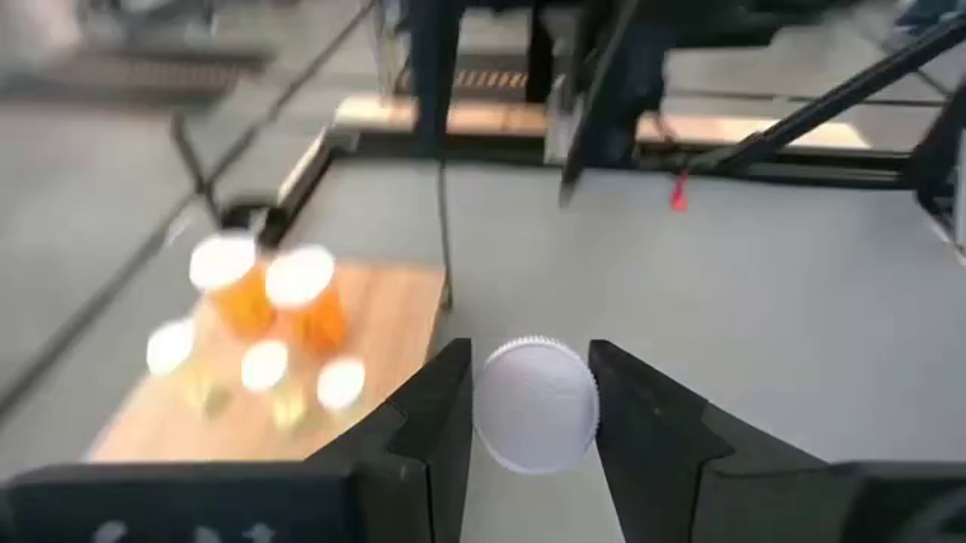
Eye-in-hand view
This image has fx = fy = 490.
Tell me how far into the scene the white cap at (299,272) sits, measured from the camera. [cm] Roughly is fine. 34 centimetres
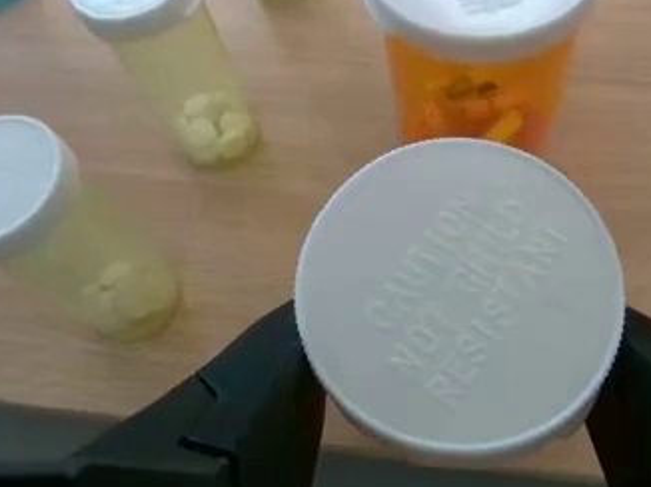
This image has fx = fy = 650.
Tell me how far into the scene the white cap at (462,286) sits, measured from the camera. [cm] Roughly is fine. 9 centimetres
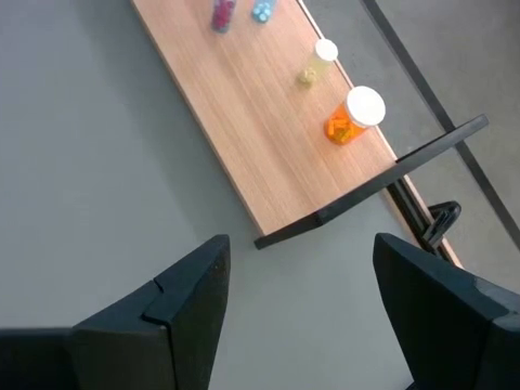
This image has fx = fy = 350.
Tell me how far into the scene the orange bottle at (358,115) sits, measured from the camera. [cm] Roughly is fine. 36 centimetres
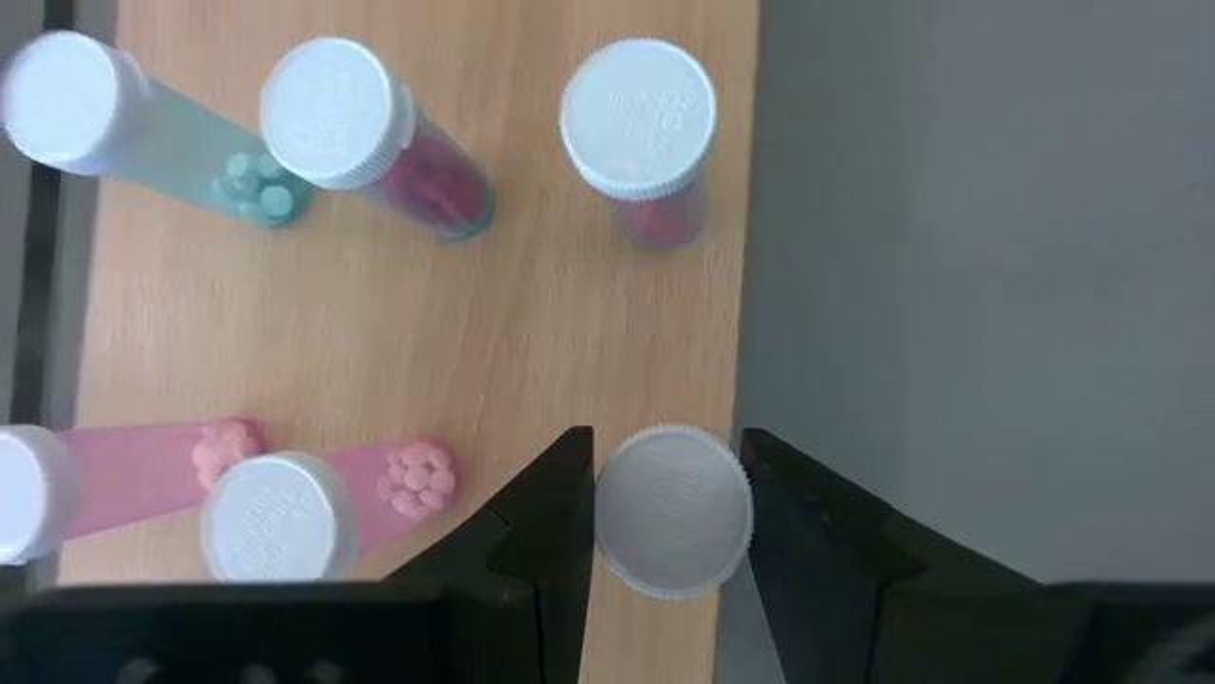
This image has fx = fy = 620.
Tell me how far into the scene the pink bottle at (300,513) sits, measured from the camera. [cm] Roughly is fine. 11 centimetres
